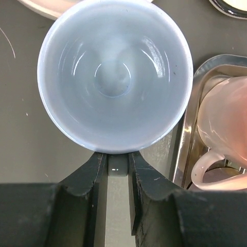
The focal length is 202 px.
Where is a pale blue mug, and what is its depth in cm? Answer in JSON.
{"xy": [114, 77], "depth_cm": 15.9}
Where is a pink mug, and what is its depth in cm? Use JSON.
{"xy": [243, 118], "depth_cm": 15.0}
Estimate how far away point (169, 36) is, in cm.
10.8
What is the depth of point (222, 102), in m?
0.181
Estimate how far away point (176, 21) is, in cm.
19.7
